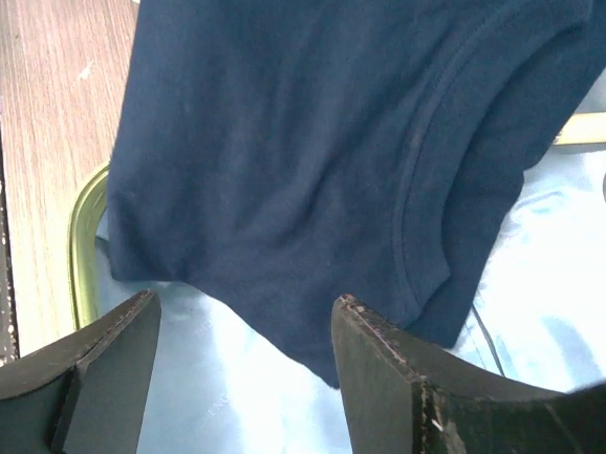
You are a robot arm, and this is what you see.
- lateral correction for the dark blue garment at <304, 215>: right
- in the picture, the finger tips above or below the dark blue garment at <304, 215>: below
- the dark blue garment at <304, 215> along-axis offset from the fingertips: 9.8 cm
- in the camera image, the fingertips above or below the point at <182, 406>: above
